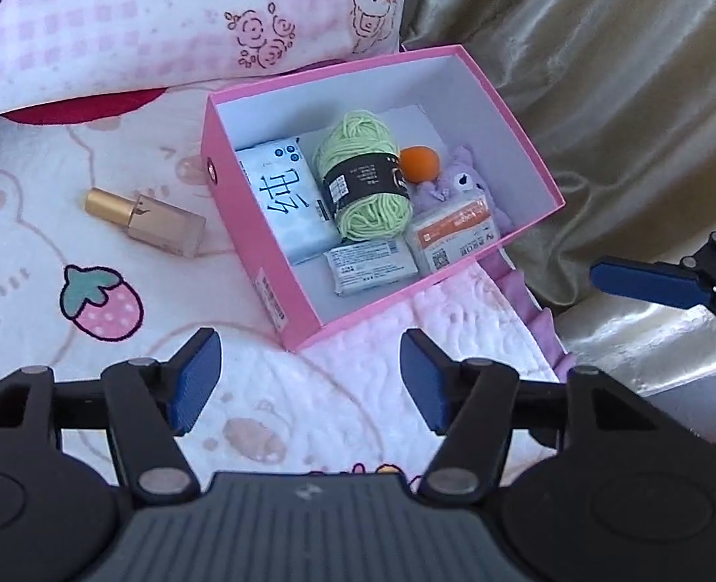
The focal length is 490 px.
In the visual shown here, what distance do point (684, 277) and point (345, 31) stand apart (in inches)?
18.61

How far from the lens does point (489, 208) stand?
512 mm

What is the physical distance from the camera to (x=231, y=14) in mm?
429

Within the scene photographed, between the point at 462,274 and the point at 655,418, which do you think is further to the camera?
the point at 462,274

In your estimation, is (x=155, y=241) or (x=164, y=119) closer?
(x=155, y=241)

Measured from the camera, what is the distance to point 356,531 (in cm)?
5.7

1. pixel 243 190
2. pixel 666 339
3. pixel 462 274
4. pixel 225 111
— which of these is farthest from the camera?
pixel 666 339

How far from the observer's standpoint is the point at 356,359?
44.8cm

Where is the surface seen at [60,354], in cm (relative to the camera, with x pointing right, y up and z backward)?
(-24.5, -6.1, -35.6)

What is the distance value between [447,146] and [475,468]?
53.9cm

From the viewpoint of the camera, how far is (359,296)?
46.6 centimetres

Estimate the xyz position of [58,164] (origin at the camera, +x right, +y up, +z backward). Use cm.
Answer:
(-28.3, 11.3, -39.2)

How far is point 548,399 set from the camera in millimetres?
97

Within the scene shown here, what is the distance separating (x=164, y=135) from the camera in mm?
444

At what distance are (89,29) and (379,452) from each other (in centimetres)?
45.5

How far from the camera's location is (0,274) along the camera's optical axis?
351 mm

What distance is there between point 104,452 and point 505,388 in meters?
0.357

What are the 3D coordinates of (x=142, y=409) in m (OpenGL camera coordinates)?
(-0.039, -0.023, -0.083)

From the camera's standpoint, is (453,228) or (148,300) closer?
(148,300)

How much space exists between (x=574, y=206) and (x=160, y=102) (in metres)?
0.669

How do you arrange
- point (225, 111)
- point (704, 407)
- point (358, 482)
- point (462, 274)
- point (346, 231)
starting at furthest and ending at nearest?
1. point (704, 407)
2. point (462, 274)
3. point (346, 231)
4. point (225, 111)
5. point (358, 482)

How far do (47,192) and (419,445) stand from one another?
417 mm

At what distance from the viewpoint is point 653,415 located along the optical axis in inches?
2.94
